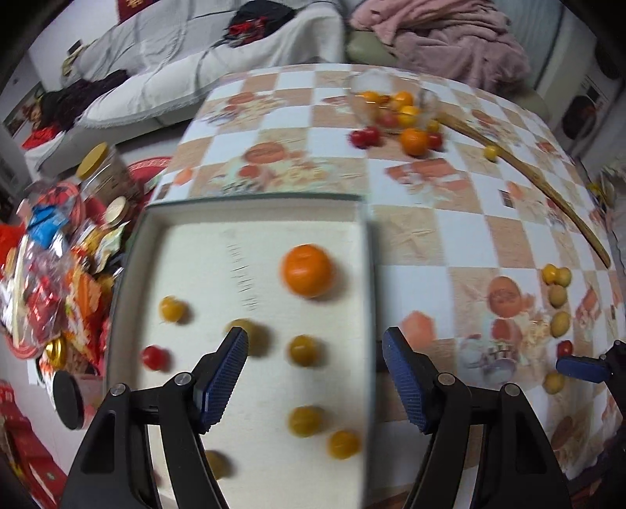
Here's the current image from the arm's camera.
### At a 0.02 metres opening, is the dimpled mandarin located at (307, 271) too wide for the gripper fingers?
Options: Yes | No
Yes

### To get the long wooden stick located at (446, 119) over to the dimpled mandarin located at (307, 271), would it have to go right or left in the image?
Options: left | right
left

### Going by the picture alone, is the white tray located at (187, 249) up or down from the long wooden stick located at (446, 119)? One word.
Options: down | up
down

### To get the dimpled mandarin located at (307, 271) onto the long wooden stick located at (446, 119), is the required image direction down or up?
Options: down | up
up

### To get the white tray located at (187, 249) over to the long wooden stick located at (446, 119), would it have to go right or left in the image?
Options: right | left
right

